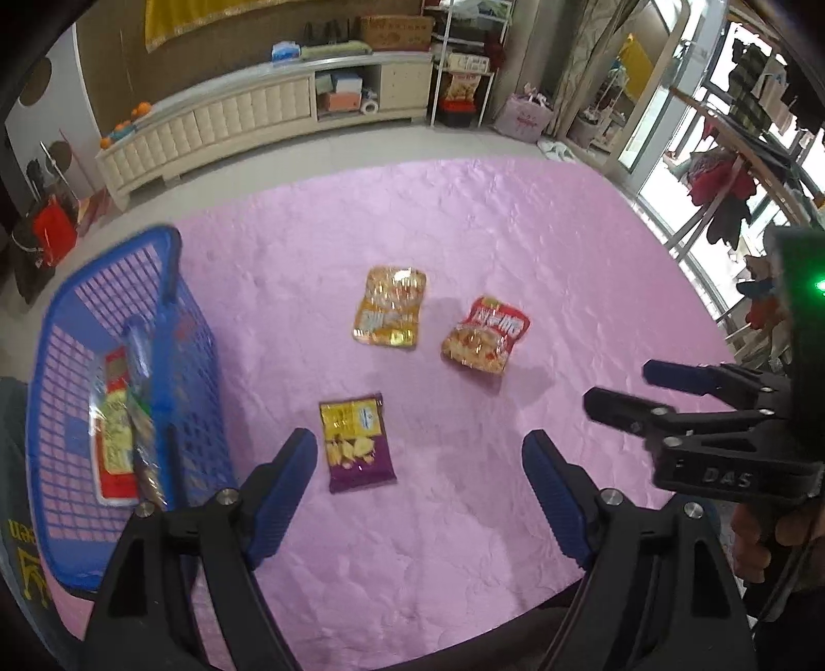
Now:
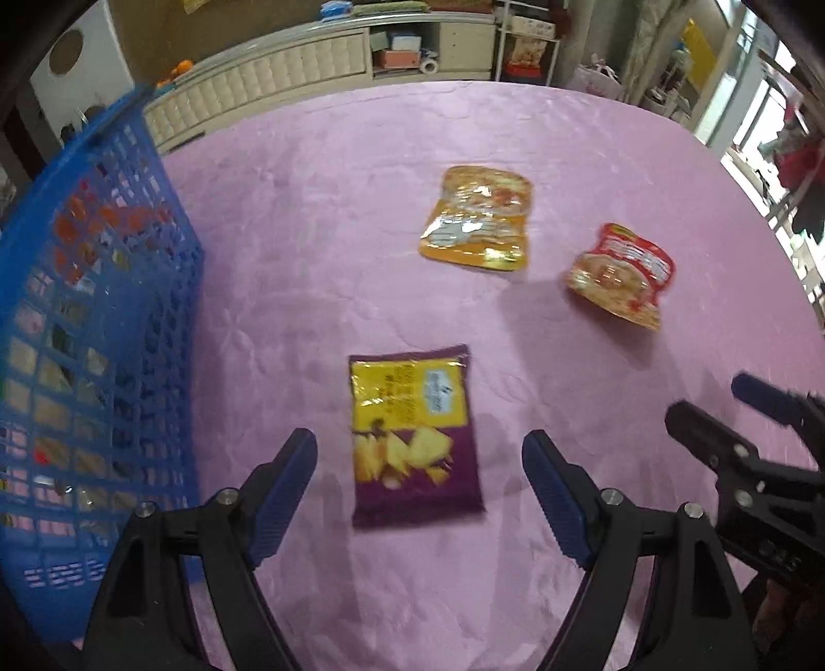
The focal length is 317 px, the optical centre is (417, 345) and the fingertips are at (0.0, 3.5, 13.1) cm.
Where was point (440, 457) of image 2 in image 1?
[370, 450]
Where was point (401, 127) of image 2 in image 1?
[341, 228]
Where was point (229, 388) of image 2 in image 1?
[252, 427]
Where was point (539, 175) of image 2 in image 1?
[436, 263]
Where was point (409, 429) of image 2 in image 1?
[353, 438]
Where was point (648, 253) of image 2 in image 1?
[506, 316]
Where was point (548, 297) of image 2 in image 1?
[430, 358]
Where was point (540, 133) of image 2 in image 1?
[444, 220]
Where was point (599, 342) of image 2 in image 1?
[463, 383]
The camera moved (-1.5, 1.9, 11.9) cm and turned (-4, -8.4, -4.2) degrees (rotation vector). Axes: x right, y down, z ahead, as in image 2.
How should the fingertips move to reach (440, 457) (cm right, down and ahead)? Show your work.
Match in image 1: (370, 450)
Lens distortion: too large to triangulate
Depth by eye ≈ 11.7 cm
Right of the camera ≈ 0.9 cm
Down from the camera ≈ 4.3 cm
Offset = (right, down, depth) − fingertips = (0.9, 4.3, 11.7) − (0.0, 3.5, 13.1) = (0.9, 0.8, -1.4) cm
Between the fingers? yes
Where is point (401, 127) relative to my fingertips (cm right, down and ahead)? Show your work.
Match in image 1: (341, 228)
Lens distortion: too large to triangulate
Depth by eye ≈ 21.7 cm
Right of the camera ≈ -1.3 cm
Down from the camera ≈ -18.1 cm
Offset = (right, down, depth) − fingertips = (-1.3, -18.1, 21.7) − (0.0, 3.5, 13.1) = (-1.3, -21.6, 8.6) cm
Between the fingers? no
